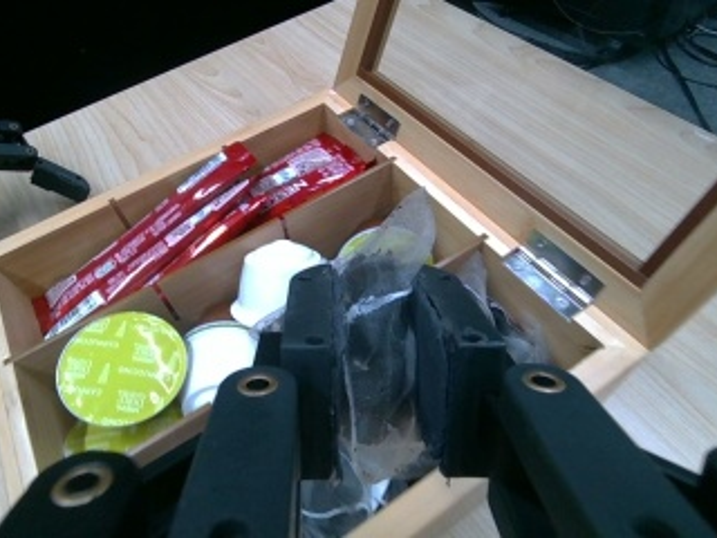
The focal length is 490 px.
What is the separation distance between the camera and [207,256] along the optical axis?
0.230 metres

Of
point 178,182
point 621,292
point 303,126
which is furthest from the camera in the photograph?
point 303,126

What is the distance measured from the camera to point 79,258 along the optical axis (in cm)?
26.6

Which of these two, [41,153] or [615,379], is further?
[41,153]

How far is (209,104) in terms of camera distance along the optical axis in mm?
430

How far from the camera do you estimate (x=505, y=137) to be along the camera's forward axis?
0.244 meters

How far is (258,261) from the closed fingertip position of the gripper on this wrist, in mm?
125

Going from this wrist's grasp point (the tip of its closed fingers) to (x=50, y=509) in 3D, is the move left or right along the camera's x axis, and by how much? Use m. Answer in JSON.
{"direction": "left", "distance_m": 0.034}

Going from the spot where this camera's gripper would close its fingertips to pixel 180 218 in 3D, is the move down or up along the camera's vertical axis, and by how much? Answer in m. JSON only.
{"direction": "up", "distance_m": 0.034}

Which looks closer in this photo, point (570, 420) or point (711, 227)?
point (570, 420)

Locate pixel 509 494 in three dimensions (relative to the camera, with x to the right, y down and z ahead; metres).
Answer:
(0.022, 0.033, 0.073)

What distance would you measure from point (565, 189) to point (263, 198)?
143 mm

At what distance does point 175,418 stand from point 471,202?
17.1 centimetres

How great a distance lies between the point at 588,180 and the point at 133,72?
1406 mm

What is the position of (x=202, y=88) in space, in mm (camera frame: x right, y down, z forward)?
(-146, -169, 447)

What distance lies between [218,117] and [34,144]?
0.542 feet

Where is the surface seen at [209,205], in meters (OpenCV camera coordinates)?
(-0.081, -0.035, 0.259)

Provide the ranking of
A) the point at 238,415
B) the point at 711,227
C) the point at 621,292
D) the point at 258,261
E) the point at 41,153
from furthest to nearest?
the point at 41,153, the point at 258,261, the point at 621,292, the point at 711,227, the point at 238,415

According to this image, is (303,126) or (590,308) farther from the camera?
(303,126)

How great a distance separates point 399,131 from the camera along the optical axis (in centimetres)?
27.0

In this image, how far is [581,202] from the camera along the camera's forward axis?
0.700 feet

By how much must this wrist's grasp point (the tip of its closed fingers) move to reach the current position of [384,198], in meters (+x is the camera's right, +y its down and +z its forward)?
(0.012, -0.046, 0.163)

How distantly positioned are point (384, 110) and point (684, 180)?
0.487 feet

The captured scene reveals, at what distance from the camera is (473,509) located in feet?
0.743

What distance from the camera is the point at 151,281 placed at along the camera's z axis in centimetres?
24.0

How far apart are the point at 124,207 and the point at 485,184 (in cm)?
19.1

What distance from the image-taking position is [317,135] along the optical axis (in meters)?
0.310
